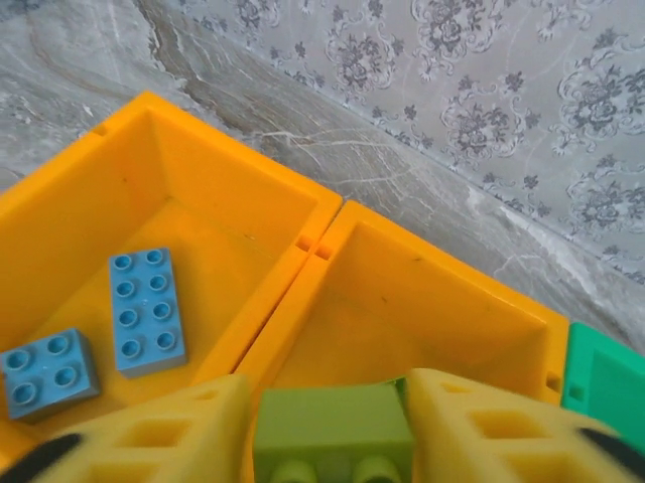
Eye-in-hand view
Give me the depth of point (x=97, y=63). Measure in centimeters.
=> about 31.9 centimeters
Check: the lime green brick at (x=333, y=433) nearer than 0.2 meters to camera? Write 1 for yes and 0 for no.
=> 1
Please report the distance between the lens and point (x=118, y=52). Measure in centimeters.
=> about 33.1 centimeters
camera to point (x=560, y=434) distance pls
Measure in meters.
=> about 0.061 meters
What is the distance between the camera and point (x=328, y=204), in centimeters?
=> about 18.9 centimeters
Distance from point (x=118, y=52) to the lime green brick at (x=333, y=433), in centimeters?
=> about 36.7 centimeters
